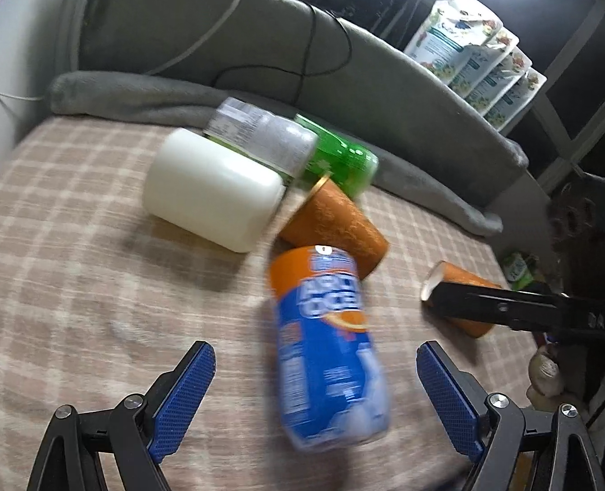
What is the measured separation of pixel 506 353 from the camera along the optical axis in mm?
303

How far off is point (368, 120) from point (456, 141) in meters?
0.16

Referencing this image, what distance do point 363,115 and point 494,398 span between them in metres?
0.39

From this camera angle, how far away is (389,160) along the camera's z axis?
1.281 ft

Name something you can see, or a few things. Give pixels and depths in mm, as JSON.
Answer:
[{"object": "white cup", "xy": [213, 189], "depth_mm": 179}, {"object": "orange cup", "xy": [334, 225], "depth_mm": 219}, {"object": "grey blanket roll", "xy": [186, 99], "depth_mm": 285}, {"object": "green can", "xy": [343, 162], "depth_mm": 310}, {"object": "silver-labelled can", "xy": [263, 135], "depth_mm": 225}]

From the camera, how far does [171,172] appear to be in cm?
17.0

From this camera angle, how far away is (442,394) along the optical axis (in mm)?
82

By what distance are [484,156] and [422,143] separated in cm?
14.4

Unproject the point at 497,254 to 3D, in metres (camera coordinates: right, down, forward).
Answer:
(0.577, 0.016, 0.681)

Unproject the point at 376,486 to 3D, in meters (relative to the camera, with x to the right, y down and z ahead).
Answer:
(0.052, 0.173, 0.138)

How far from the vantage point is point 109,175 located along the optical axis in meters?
0.21

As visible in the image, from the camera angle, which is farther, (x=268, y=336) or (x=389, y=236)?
(x=389, y=236)

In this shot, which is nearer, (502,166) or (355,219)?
(355,219)

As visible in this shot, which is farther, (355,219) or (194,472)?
(355,219)

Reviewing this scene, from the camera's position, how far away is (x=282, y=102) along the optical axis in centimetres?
34.3

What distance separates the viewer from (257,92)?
32.9 cm

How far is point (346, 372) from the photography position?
0.13 meters
